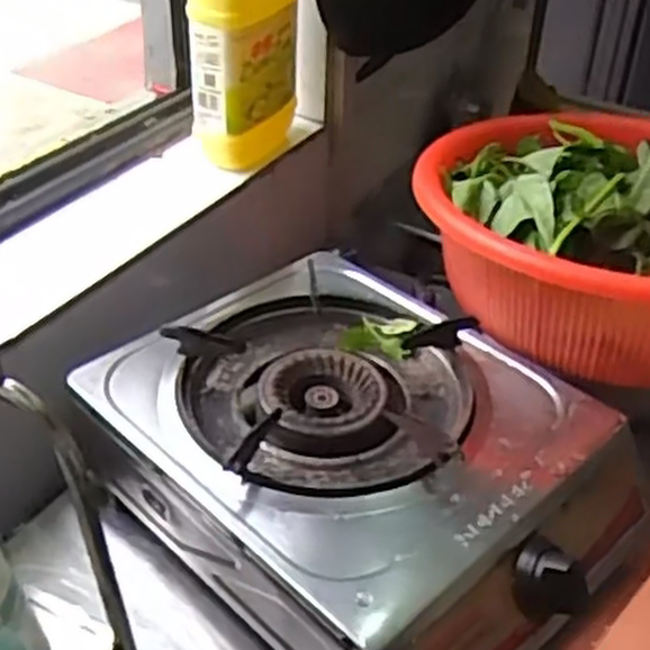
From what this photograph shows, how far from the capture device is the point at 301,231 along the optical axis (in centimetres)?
103.0

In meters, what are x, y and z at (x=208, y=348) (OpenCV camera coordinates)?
(-0.092, 0.018, 0.704)

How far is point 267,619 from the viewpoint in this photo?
24.03 inches

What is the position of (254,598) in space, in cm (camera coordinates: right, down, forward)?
(-4.8, 18.4, 60.9)

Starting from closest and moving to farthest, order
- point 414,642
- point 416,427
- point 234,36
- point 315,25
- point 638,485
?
point 414,642
point 416,427
point 638,485
point 234,36
point 315,25

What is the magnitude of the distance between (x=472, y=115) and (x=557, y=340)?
0.641m

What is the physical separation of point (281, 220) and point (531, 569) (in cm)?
52.0

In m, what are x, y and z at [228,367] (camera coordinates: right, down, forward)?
(-0.080, 0.035, 0.742)

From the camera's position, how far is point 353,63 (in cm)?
99.3

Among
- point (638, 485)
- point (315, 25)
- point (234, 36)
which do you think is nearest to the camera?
point (638, 485)

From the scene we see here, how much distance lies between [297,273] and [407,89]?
0.476 m

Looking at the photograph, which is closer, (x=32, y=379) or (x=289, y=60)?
(x=32, y=379)

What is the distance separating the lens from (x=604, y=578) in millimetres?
653

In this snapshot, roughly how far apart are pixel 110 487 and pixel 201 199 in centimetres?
37.1

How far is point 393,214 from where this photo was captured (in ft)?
4.010

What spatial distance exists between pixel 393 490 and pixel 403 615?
0.310 feet

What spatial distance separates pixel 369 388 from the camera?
2.304 ft

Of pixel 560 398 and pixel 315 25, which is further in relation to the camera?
pixel 315 25

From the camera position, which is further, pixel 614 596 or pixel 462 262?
pixel 462 262

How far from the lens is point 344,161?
3.491 feet

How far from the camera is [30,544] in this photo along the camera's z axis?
73.1 cm

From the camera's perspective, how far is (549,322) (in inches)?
27.82

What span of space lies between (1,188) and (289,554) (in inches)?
18.89
